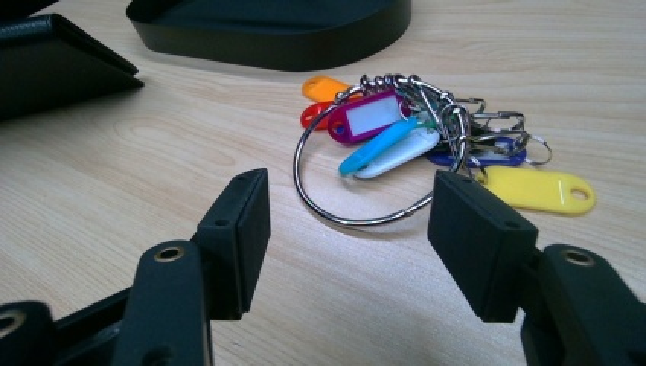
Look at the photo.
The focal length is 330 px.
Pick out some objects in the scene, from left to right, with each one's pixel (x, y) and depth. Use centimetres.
black wallet: [46, 61], 21.9 cm
black tray: [297, 35], 23.0 cm
red plastic key tag: [311, 113], 21.0 cm
orange plastic key tag: [319, 89], 22.6 cm
purple plastic key tag: [361, 119], 18.0 cm
blue plastic key tag: [361, 157], 16.7 cm
yellow plastic key tag: [521, 188], 14.7 cm

